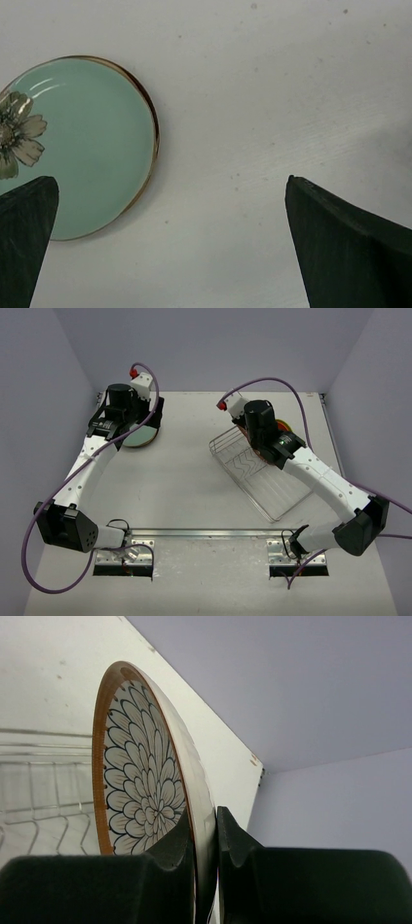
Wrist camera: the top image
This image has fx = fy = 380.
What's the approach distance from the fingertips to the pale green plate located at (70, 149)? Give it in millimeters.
183 mm
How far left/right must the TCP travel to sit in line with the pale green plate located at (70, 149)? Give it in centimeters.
Left 12.2 cm
